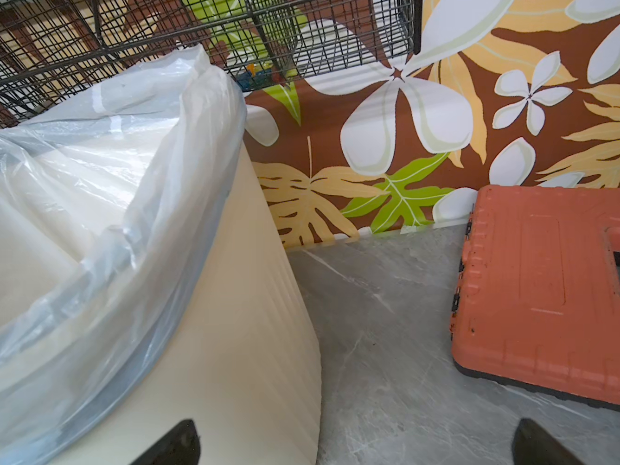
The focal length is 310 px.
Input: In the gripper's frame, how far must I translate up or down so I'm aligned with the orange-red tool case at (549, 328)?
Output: Shift 4.1 in down.
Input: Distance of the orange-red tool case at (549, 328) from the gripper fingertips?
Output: 11.1 in, roughly.
